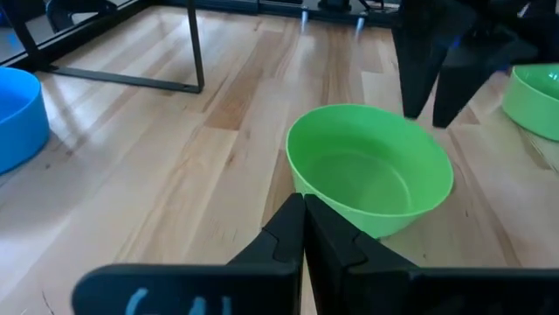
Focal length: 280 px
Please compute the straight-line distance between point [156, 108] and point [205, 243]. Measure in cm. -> 18.0
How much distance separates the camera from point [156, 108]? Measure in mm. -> 307
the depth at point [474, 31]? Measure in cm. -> 20.6
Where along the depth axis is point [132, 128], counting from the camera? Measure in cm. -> 28.1
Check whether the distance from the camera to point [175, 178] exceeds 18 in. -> Nope
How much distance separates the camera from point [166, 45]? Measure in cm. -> 42.9
